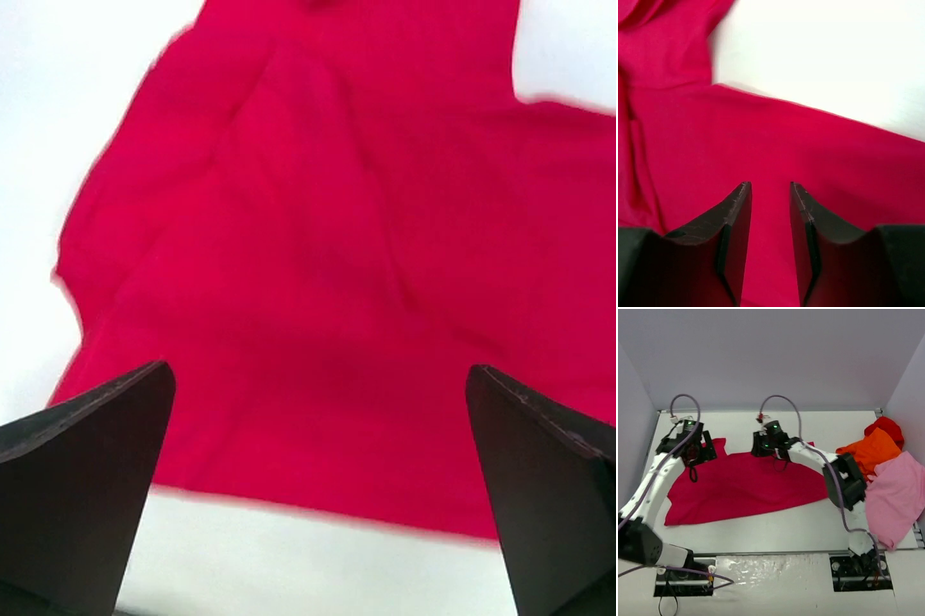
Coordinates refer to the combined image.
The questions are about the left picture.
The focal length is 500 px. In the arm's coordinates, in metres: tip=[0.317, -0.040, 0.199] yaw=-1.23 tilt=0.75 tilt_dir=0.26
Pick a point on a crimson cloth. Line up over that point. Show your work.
Crimson cloth: pixel (356, 257)
Where the gripper would land: (309, 304)
Offset right in the image ≈ 0.029 m
Offset up in the image ≈ 0.031 m
Image right, in the arm's axes = (cos(yaw), sin(yaw)) = (cos(-1.23), sin(-1.23)) = (0.334, -0.942)
Image up, in the arm's axes = (-sin(yaw), cos(yaw)) = (0.942, 0.334)
Move = offset right × image right + offset up × image up = 0.029 × (0.334, -0.942) + 0.031 × (0.942, 0.334) = (0.039, -0.017) m
New position = tip + move = (0.317, -0.040) + (0.039, -0.017) = (0.356, -0.057) m
Distance to move = √(0.039² + (-0.017)²) = 0.043 m
Lined up before moving (within 0.02 m)? 0.043 ≥ 0.02, so no
